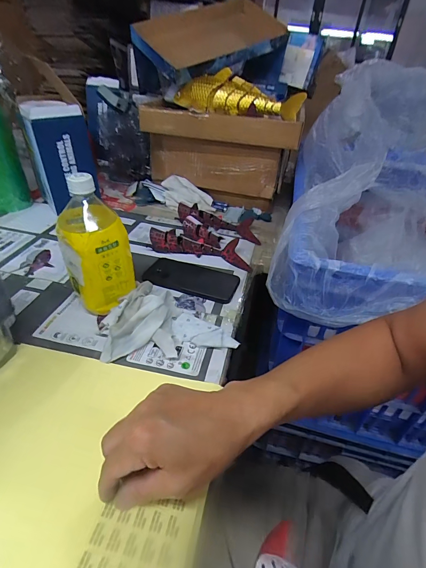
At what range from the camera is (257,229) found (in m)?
0.781

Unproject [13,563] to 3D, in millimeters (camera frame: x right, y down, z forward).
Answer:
(-158, 222, 249)

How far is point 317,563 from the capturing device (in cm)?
36.7

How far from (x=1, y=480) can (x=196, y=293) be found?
335 millimetres

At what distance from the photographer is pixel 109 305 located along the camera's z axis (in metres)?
0.474

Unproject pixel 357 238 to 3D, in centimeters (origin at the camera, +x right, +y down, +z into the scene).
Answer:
(48.7, -15.4, 106.1)

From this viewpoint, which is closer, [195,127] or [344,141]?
[195,127]

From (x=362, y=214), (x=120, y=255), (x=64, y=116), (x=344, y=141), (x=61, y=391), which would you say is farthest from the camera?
(x=362, y=214)

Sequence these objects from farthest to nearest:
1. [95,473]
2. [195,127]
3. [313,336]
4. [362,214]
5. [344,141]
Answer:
[362,214] > [344,141] > [195,127] > [313,336] > [95,473]

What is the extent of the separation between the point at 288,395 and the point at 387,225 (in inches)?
39.08

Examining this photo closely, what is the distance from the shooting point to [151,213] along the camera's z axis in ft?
2.600

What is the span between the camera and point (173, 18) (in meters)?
0.758

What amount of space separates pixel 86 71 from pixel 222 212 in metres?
0.572

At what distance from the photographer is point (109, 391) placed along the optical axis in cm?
38.5

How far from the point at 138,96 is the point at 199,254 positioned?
0.636m

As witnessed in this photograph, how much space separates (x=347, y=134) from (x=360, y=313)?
23.49 inches

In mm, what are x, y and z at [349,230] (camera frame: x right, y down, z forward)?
(529, -206, 1221)

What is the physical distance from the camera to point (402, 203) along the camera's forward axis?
3.507 feet

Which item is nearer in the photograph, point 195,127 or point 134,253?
point 134,253

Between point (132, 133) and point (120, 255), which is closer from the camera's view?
point (120, 255)

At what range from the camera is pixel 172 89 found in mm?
753

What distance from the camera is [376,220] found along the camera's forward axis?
1115 mm

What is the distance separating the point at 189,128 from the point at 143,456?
686 mm
